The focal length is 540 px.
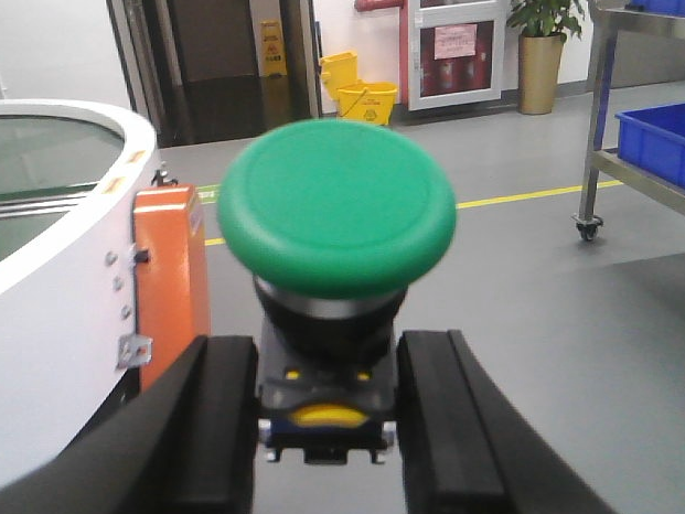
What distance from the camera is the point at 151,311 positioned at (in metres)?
0.842

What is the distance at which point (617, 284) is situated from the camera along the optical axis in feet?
6.619

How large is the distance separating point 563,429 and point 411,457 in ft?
4.993

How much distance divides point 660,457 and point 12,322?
4.649 ft

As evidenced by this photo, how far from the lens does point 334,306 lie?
4.04 inches

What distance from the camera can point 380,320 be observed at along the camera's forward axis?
11.2 cm

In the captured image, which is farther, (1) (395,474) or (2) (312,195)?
(1) (395,474)

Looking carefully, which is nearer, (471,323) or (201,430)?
(201,430)

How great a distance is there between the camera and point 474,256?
2.253 m

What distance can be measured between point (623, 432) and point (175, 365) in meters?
1.575

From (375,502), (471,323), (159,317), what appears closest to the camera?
(159,317)

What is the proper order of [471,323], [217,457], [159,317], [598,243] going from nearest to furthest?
[217,457], [159,317], [471,323], [598,243]

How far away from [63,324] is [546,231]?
214.0 centimetres

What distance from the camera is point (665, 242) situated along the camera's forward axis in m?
2.257

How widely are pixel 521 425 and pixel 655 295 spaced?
2127 mm

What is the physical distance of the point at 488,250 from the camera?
2295 millimetres

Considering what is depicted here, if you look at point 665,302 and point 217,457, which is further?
point 665,302

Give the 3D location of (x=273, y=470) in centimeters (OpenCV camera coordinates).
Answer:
(-17.3, 52.8, 138.2)

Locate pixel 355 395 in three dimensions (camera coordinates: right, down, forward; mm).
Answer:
(3, 29, 118)

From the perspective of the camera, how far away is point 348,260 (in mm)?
89

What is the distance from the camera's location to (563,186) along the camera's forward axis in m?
2.837

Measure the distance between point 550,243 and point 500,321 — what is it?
63.6 centimetres

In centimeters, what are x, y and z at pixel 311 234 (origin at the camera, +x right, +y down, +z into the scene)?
(-0.5, -0.4, 9.1)
